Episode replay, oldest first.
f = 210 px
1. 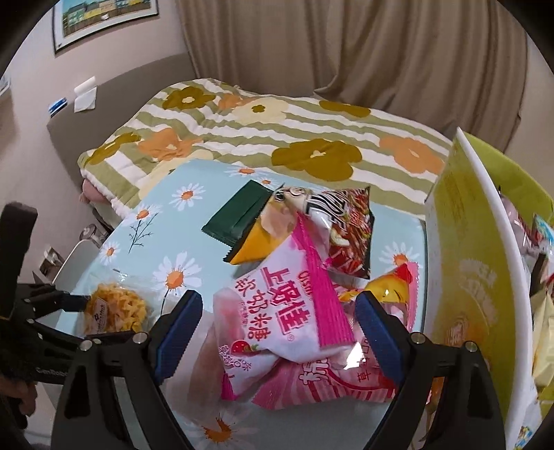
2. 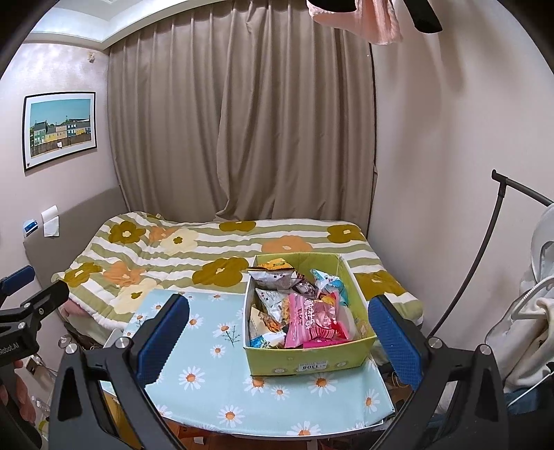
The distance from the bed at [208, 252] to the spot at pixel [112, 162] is 1361 mm.
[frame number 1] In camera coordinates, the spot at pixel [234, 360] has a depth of 122 mm.
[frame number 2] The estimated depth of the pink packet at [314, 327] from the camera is 340 mm.
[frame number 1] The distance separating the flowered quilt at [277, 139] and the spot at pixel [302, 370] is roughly 729 mm.
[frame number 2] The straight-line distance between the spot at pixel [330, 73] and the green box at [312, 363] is 1737 mm.
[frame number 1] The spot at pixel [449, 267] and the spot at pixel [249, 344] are 173 mm apart.
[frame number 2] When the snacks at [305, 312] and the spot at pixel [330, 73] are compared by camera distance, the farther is the spot at pixel [330, 73].
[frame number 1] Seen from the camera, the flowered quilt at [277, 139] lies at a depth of 701 mm.
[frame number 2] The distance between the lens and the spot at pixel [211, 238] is 1338 mm.
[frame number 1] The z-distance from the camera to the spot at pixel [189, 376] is 115 mm.
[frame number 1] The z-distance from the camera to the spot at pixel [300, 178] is 546 mm.
